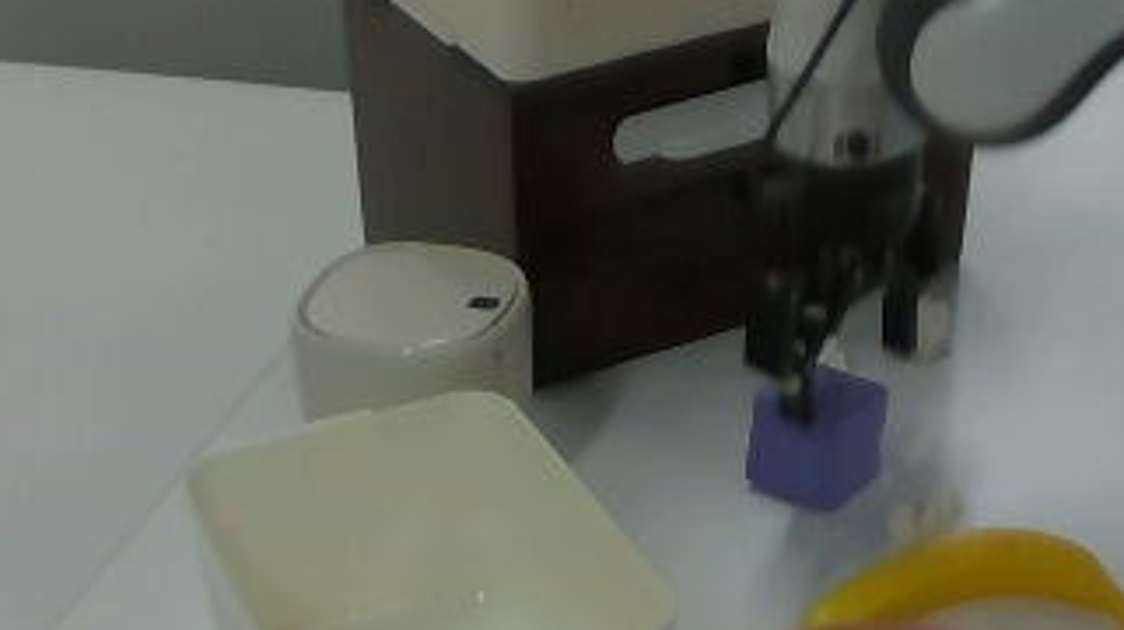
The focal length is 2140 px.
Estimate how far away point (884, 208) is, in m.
1.15
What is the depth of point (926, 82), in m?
0.98
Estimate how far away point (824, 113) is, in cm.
110.7
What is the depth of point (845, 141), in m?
1.11
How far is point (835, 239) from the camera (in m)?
1.16
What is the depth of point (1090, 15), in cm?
94.4
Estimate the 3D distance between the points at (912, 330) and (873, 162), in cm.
15.3
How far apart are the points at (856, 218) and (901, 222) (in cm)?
2.8
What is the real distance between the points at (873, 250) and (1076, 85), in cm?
23.6
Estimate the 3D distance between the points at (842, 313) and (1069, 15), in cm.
27.2
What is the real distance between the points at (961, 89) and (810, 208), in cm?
18.7
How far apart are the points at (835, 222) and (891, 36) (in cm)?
17.1
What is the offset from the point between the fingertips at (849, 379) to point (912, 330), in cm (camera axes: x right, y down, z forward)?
3.8, -2.9, 0.3
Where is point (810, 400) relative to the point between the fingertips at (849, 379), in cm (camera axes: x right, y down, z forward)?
-3.0, 1.6, -3.9
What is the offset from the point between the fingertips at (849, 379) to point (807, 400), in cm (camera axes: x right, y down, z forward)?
-3.2, 1.6, -3.9
